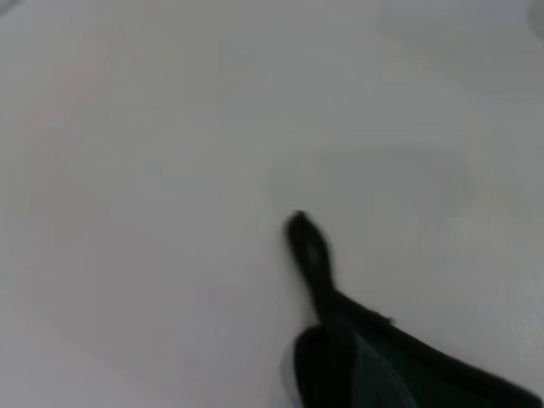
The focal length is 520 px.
I need to know which of the spot at (249, 377) and the spot at (402, 160) is farther from the camera.

spot at (402, 160)

How long would a straight line from the spot at (157, 344) to the spot at (388, 163) be in centimeters?

14.4

how far between the spot at (41, 112) and the spot at (402, 160)
Use centimeters.

19.5

Let me know how far beyond the spot at (170, 228) the spot at (41, 112) sits along the viewing direction. Use centimeters.

4.1

dist the spot at (249, 377) to the spot at (126, 205) in centimeters?

10.3

